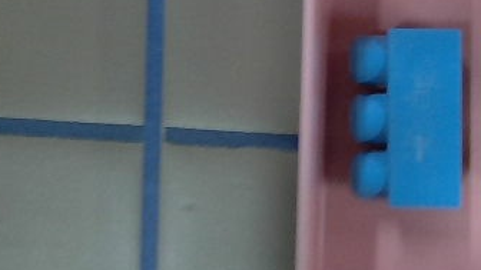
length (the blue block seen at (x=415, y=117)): 3.7 inches
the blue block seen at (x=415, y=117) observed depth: 13.7 inches
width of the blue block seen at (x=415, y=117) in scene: 2.3 inches
